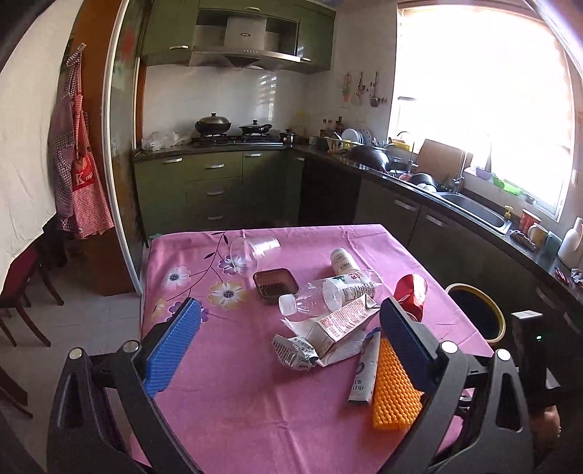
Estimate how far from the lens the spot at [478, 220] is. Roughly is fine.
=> 26 inches
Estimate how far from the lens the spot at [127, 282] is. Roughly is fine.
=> 44 inches
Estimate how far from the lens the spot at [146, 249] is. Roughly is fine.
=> 62 inches
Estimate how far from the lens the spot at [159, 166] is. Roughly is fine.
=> 55 inches
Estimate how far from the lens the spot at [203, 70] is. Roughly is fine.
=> 60 inches
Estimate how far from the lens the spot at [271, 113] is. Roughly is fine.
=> 81 inches
